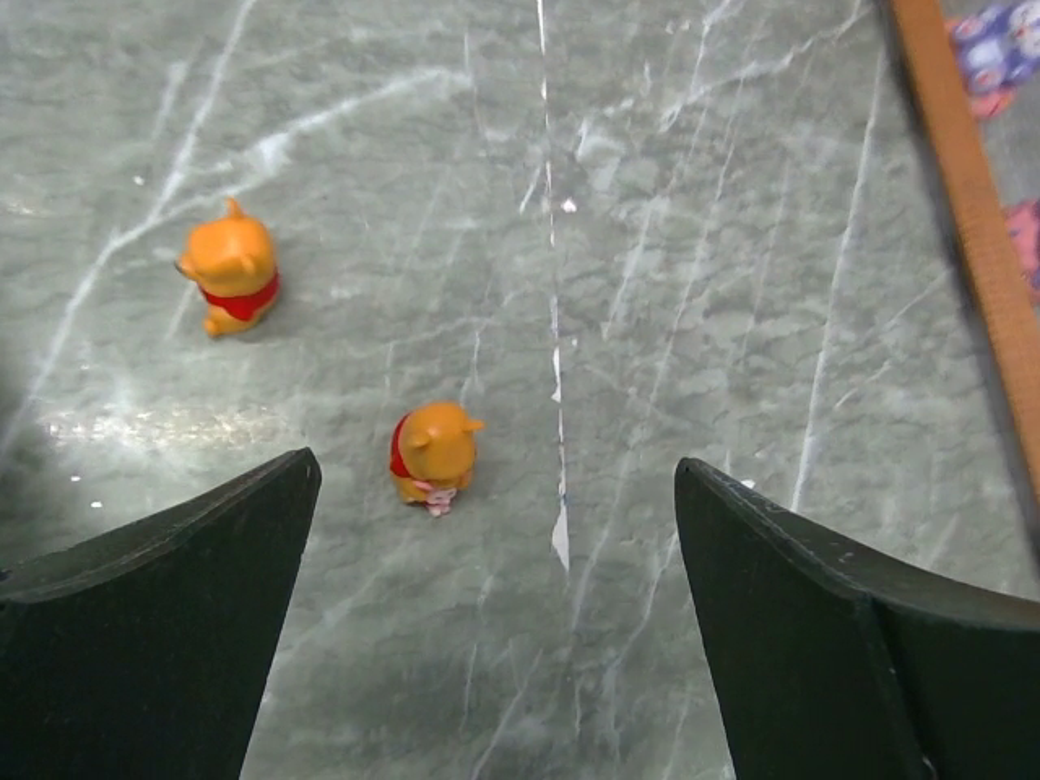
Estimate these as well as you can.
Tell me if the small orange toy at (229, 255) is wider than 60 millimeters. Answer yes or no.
no
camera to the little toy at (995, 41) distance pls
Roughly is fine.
34 centimeters
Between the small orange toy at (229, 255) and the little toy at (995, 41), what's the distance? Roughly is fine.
40 centimeters
